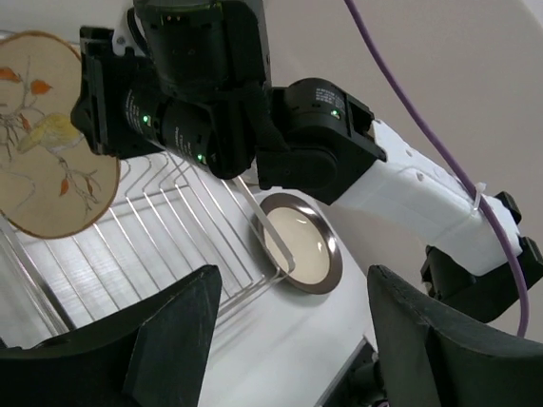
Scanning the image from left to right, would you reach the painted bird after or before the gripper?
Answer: before
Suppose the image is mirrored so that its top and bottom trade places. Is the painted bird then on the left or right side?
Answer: left
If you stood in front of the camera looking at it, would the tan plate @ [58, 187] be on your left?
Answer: no
